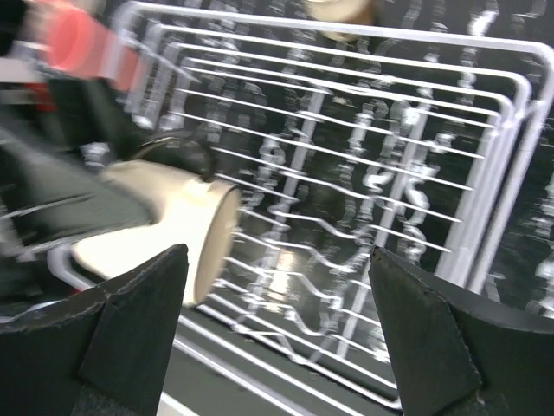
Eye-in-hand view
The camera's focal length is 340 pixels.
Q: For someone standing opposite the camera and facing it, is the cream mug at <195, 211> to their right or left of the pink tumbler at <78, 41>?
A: Left.
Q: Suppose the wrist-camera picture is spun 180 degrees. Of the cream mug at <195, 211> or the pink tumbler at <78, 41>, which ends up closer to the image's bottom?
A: The pink tumbler.
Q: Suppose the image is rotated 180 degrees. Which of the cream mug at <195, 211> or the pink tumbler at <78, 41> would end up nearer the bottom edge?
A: The pink tumbler.
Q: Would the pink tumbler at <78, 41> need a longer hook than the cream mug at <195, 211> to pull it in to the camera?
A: Yes.
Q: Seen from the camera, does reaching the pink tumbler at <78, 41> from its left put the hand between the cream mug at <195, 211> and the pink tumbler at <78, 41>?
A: No.
